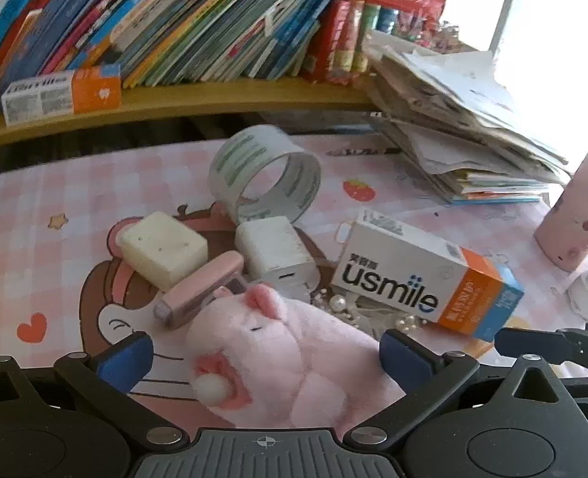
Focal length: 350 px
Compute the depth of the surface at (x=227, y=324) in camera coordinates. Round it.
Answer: That's 5 in.
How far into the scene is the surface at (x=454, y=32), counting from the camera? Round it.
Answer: Somewhere near 20 in.
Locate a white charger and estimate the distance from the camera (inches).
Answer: (x=278, y=253), 10 in
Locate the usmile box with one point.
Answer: (x=421, y=282)
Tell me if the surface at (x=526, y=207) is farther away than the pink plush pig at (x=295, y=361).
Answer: yep
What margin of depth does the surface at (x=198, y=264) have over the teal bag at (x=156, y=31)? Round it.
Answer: There isn't a teal bag in this view.
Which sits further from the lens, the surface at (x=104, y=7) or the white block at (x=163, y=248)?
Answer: I'd go with the surface at (x=104, y=7).
